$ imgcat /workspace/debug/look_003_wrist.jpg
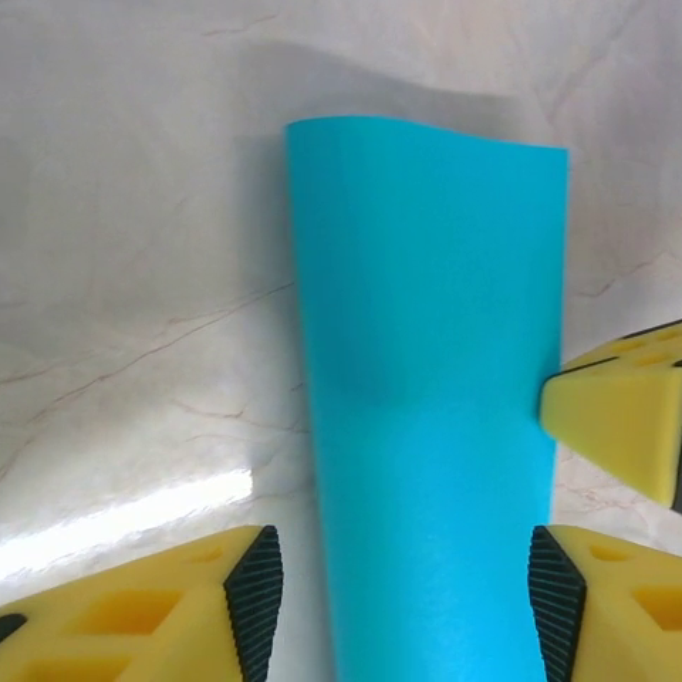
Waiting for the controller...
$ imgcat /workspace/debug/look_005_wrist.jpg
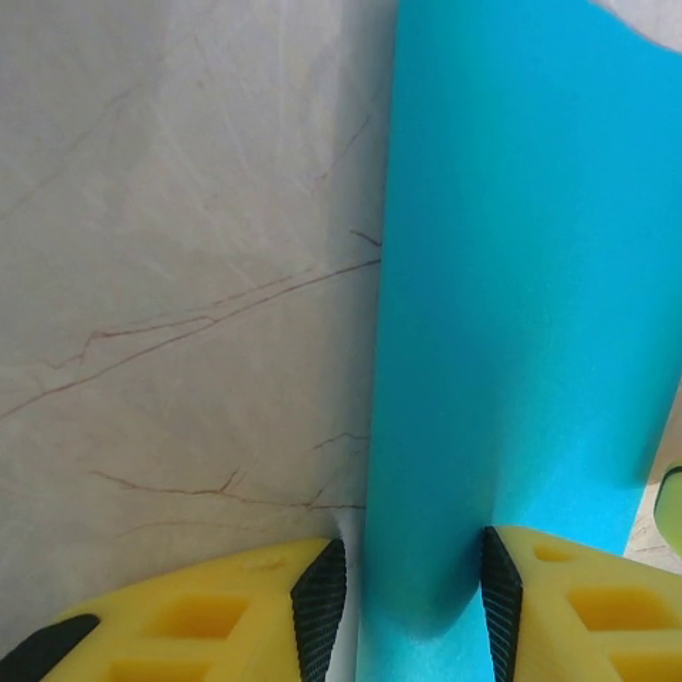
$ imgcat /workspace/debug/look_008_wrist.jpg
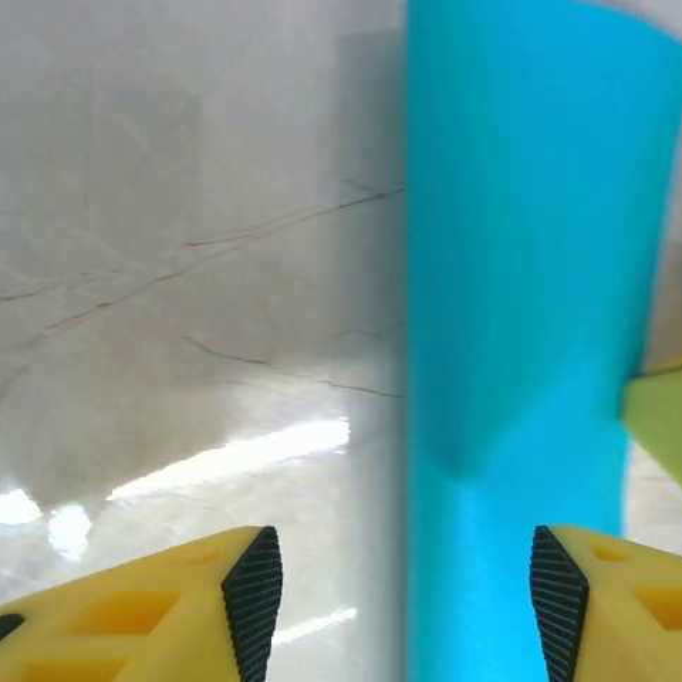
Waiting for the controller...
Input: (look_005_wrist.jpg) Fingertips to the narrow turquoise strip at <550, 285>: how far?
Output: 5 cm
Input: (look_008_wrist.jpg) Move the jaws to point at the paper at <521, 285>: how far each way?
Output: right 3 cm, up 3 cm
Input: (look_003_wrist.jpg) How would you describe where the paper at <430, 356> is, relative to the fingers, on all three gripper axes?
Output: right 1 cm, up 1 cm, forward 5 cm
